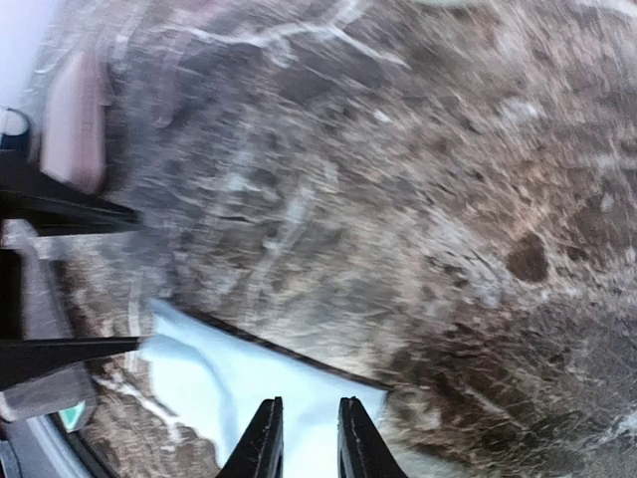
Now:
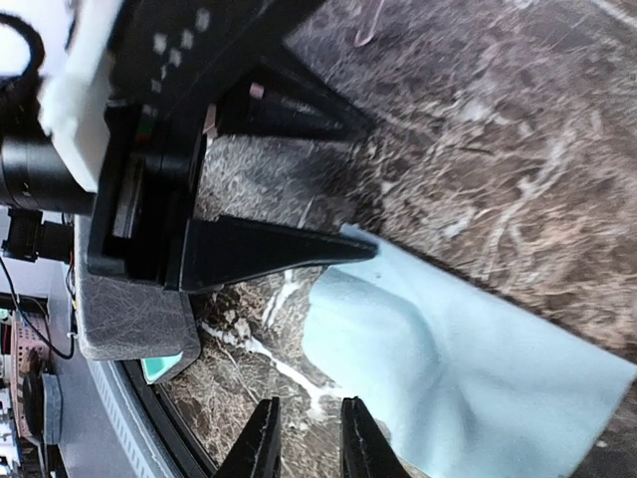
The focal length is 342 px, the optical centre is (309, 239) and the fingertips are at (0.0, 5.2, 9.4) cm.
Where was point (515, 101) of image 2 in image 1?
[265, 166]
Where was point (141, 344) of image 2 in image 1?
[46, 401]
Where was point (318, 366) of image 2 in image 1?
[166, 401]
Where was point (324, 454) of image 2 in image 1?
[189, 469]
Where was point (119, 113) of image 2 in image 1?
out of view
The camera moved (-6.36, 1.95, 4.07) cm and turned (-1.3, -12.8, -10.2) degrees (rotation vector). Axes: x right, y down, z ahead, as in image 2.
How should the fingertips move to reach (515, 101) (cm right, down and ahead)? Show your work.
In image 1: (265, 166)
Lens distortion: too large to triangulate
Depth ≈ 11.5 cm
Right of the camera ≈ 8.5 cm
Down from the camera ≈ -5.7 cm
From the fingertips = (right, down, depth) − fingertips = (8.5, -5.7, 11.5) − (0.0, 5.2, 9.4) = (8.5, -10.9, 2.1) cm
Would closing now pinch that exact spot? no
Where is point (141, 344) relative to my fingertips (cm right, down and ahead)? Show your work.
In image 1: (46, 401)
Lens distortion: too large to triangulate
Depth ≈ 16.5 cm
Right of the camera ≈ -9.1 cm
Down from the camera ≈ 5.7 cm
From the fingertips = (right, down, depth) − fingertips = (-9.1, 5.7, 16.5) − (0.0, 5.2, 9.4) = (-9.1, 0.5, 7.1) cm
Would closing now pinch that exact spot? no
